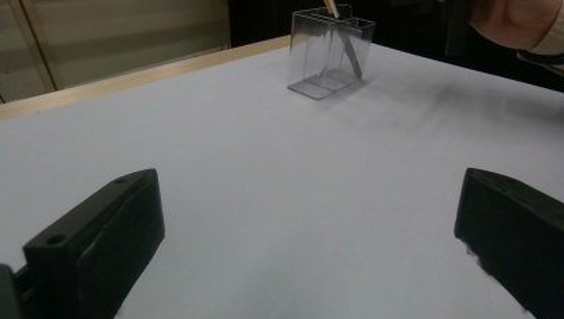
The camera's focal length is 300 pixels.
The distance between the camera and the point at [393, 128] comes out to 36.8 cm.
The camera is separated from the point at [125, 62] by 146.4 cm.
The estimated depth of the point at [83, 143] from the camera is 29.1 cm.
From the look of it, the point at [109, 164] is 26.9 cm from the camera.
